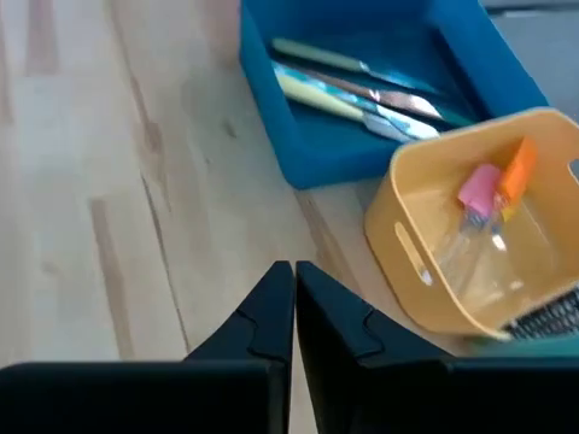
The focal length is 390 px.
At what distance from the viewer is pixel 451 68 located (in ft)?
1.48

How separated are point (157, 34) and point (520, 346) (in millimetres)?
399

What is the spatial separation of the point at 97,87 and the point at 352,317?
34.6 cm

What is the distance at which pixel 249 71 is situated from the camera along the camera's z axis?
36.4 centimetres

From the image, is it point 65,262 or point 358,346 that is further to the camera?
point 65,262

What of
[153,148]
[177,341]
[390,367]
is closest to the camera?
[390,367]

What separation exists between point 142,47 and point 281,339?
0.38 metres

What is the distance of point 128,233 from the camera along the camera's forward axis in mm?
291

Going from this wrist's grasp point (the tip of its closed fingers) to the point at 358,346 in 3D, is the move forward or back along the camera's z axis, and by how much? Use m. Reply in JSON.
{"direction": "back", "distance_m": 0.045}

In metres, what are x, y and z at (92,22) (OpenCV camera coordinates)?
(-0.190, -0.188, 0.363)

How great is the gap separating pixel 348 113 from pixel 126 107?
0.20 meters

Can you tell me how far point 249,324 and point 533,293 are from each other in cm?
35.9

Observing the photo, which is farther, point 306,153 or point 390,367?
point 306,153

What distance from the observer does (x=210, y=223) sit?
0.31 meters

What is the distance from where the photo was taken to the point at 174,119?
1.123 ft

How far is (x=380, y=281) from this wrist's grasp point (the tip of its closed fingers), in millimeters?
233

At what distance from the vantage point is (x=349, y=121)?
39.1cm

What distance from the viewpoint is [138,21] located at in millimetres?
377

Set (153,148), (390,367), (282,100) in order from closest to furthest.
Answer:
(390,367)
(282,100)
(153,148)

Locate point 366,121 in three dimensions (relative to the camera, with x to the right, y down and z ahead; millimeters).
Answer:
(74, -94, 388)

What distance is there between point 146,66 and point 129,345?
249 millimetres

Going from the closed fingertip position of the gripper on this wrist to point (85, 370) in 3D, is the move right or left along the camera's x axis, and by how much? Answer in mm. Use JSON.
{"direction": "left", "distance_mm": 22}

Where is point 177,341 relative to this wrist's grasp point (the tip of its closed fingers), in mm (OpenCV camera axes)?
(-81, 69, 160)

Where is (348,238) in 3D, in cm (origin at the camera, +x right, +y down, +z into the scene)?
(4.9, 1.8, 33.8)

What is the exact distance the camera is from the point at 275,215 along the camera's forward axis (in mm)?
329

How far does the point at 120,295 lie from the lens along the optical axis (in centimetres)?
27.2

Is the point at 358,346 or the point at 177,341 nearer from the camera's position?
the point at 358,346
